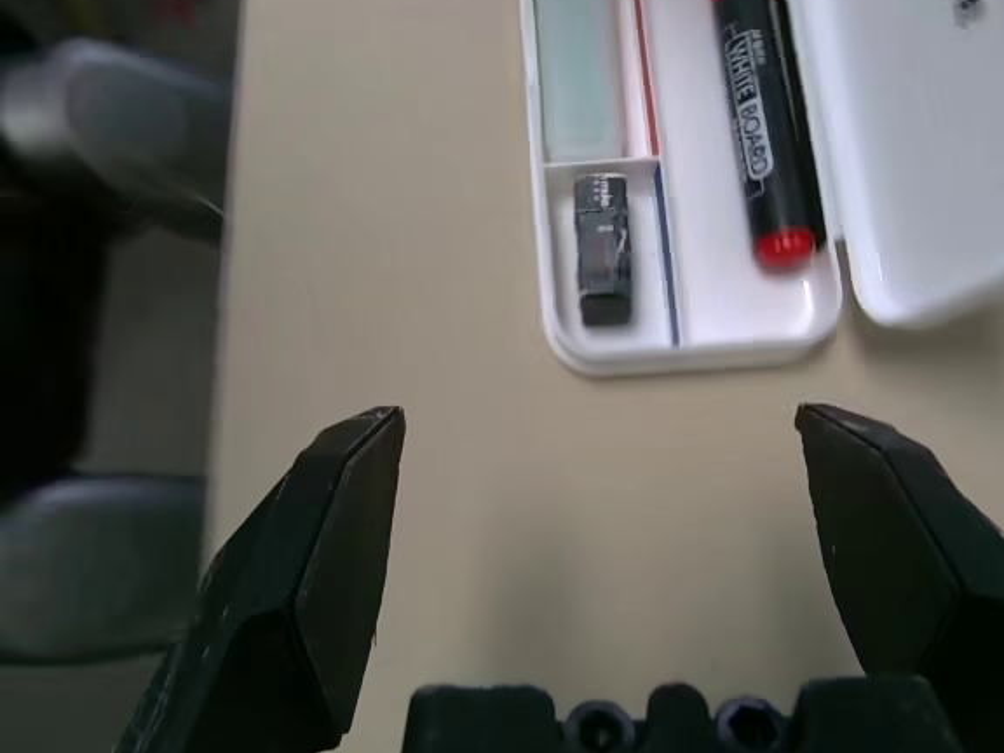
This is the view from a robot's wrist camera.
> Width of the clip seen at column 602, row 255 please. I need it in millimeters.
approximately 16mm
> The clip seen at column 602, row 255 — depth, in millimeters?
approximately 205mm
